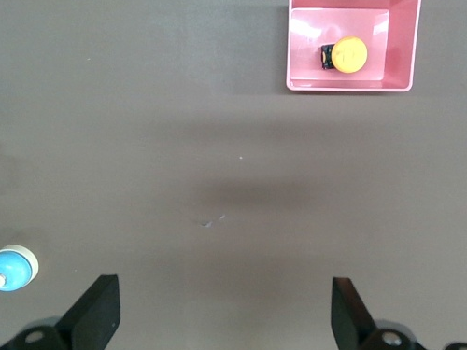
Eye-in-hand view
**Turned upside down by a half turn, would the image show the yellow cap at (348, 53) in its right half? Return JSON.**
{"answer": "no"}

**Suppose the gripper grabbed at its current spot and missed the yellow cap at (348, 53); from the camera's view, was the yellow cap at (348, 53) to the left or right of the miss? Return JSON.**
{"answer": "right"}

